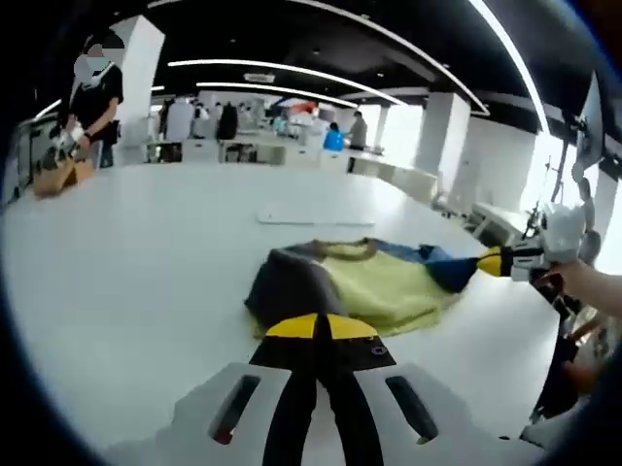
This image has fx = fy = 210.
Give an estimate of the distance between the spot at column 258, row 96 and the spot at column 261, row 83. (in centimetres) Round it. Don't use digits.
=> Forty-three centimetres.
Who is nearer to the camera, the spot at column 400, row 310 or the spot at column 179, row 200?
=> The spot at column 400, row 310.
Depth reading at the spot at column 355, row 61 in centimetres? Round it. Don't use digits.
=> Three hundred thirty-six centimetres.
Find the distance between the spot at column 258, row 96 and the camera. (in centimetres) Round it. Don't use digits.
=> Five hundred ten centimetres.
Measured from the camera, is the spot at column 219, row 366 farther than the spot at column 261, row 83? True or false?
=> False.
